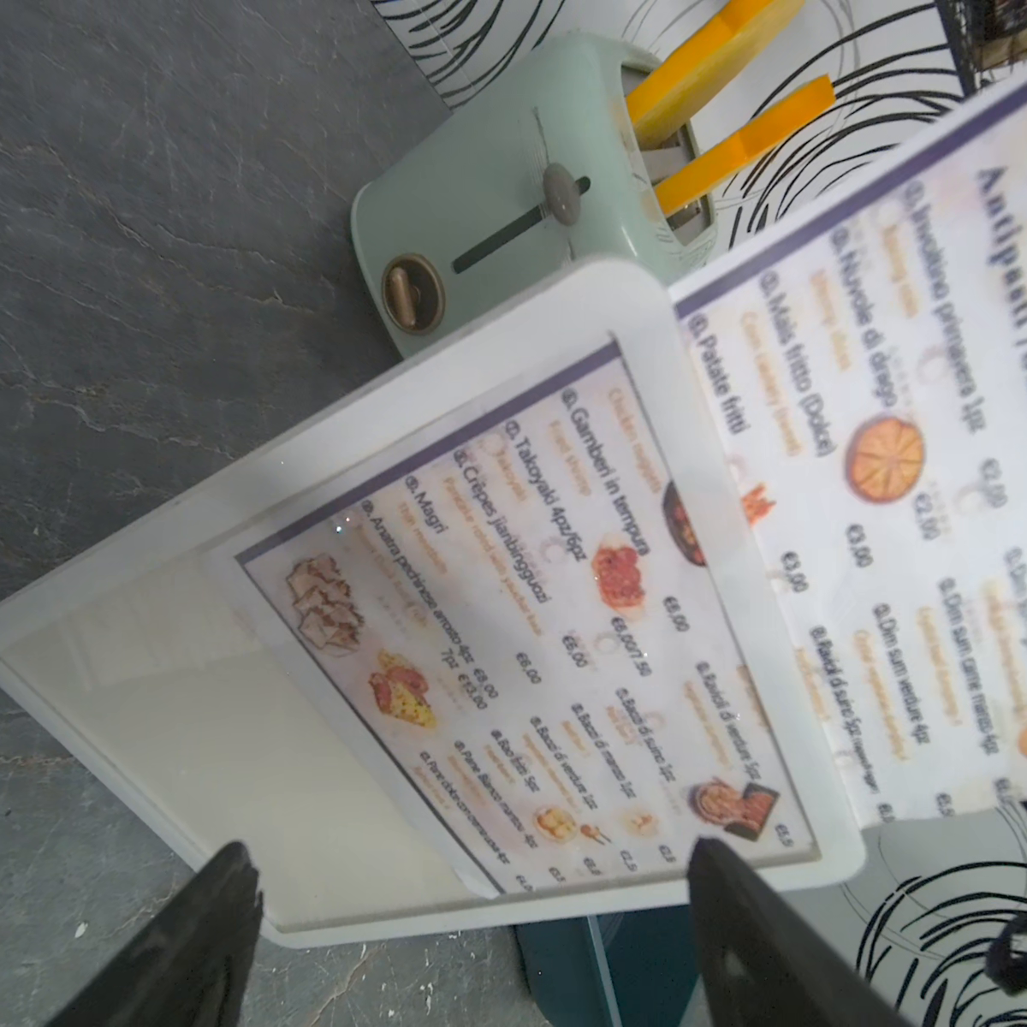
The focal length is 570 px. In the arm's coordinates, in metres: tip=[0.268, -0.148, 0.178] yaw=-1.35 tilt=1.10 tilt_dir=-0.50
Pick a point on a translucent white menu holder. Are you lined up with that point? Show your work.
Translucent white menu holder: pixel (151, 677)
Spot straight below the gripper: (100, 768)
Error right in the image ≈ -0.007 m (measured in the arm's xy plane; from this camera angle, the point appears right of the landing spot)
Error up in the image ≈ 0.026 m
Image right, in the arm's axes = (cos(yaw), sin(yaw)) = (cos(-1.35), sin(-1.35)) = (0.219, -0.976)
Image up, in the arm's axes = (-sin(yaw), cos(yaw)) = (0.976, 0.219)
Move = error right × image right + error up × image up = -0.007 × (0.219, -0.976) + 0.026 × (0.976, 0.219) = (0.024, 0.013) m
Target = tip + move = (0.268, -0.148) + (0.024, 0.013) = (0.292, -0.135) m
Distance to move = √(0.024² + 0.013²) = 0.027 m
Lined up (within 0.02 m)? 0.027 ≥ 0.02, so no
